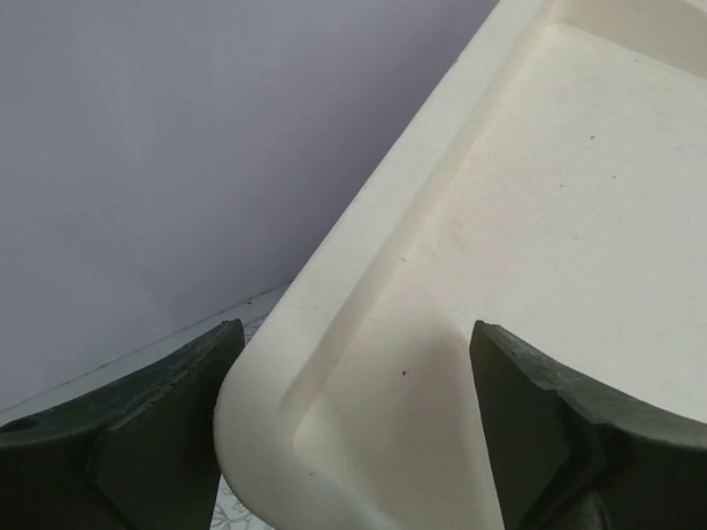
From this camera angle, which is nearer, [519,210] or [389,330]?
[389,330]

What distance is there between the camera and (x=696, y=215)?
0.19m

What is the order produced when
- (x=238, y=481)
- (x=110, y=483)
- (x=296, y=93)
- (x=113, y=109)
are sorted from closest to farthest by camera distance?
(x=110, y=483), (x=238, y=481), (x=113, y=109), (x=296, y=93)

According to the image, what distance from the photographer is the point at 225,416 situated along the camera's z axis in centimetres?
11.3

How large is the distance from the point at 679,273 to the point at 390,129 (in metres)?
0.21

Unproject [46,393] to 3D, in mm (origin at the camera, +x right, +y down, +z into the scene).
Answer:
(-237, 100, 385)

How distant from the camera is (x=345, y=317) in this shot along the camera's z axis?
0.14 meters

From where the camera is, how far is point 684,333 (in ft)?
0.55

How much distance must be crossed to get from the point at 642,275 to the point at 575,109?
0.259 feet

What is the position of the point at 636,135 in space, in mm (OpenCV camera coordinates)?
(120, -55, 205)

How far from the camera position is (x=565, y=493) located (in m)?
0.08

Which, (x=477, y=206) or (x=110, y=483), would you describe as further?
(x=477, y=206)

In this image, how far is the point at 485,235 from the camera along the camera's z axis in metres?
0.18

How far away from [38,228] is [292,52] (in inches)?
6.13

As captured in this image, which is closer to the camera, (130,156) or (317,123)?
(130,156)

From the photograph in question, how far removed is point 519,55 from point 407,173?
9.8cm

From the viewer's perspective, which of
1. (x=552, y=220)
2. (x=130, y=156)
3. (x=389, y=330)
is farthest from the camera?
(x=130, y=156)

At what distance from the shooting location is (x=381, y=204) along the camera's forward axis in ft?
0.46

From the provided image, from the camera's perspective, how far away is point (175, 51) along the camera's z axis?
213 mm

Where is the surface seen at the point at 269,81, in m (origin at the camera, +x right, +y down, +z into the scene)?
(-0.042, -0.093, 0.252)

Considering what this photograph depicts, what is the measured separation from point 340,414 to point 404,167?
76mm

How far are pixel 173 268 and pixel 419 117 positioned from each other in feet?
0.78

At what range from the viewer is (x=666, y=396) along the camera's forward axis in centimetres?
15.5
